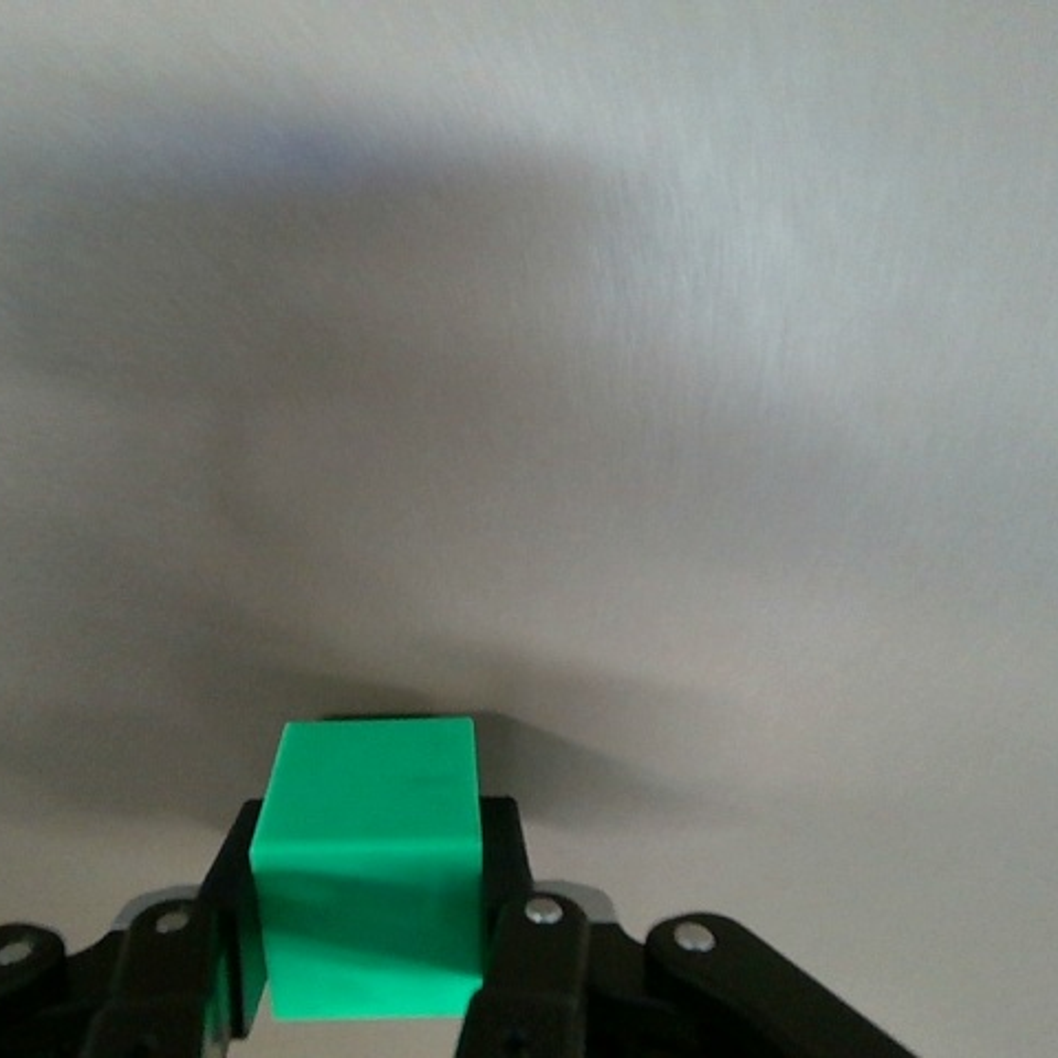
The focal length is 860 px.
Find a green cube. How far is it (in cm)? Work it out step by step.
Location: (371, 871)
Endpoints: (252, 872), (481, 866)
Size in pixels = √((481 - 252)² + (872 - 866)²) = 229 px
True size ≈ 3.4 cm
Distance from the camera = focal length · true size / size in pixels = 860 · 3.4 / 229 = 12.8 cm
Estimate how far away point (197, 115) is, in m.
0.125
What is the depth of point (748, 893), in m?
0.171
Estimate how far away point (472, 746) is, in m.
0.149
